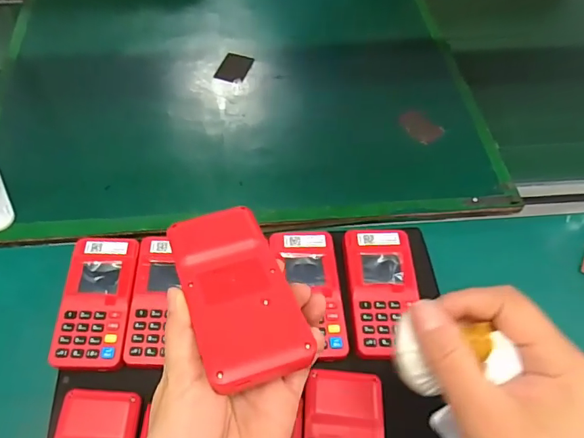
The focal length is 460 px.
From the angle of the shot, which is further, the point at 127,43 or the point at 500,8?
the point at 500,8

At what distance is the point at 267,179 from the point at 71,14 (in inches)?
16.39

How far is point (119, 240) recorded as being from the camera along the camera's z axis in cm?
42.6

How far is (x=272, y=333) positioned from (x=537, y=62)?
0.533 meters

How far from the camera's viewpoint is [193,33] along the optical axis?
0.657 m

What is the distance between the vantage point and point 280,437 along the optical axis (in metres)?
0.250

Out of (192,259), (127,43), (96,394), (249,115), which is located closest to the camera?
(192,259)

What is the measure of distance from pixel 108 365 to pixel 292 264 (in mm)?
184

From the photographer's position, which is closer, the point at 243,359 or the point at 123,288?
the point at 243,359

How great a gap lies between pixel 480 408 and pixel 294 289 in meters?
0.112

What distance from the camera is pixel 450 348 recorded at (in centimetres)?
22.8

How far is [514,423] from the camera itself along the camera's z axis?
21.7cm

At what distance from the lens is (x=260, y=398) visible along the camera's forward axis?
258mm

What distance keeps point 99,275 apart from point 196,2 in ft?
1.595

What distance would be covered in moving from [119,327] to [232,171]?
0.689 ft

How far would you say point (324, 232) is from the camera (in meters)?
0.453

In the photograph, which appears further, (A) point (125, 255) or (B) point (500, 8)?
(B) point (500, 8)

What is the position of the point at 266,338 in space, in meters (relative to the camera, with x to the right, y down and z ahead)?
(-0.015, 0.066, 0.253)

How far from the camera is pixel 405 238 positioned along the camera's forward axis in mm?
452

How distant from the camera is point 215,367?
0.239 m

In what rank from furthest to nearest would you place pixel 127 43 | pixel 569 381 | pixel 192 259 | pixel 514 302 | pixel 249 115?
1. pixel 127 43
2. pixel 249 115
3. pixel 192 259
4. pixel 514 302
5. pixel 569 381

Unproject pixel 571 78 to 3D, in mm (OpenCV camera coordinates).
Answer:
(338, -171, 590)

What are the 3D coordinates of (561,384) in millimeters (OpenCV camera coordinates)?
(120, 74, 215)
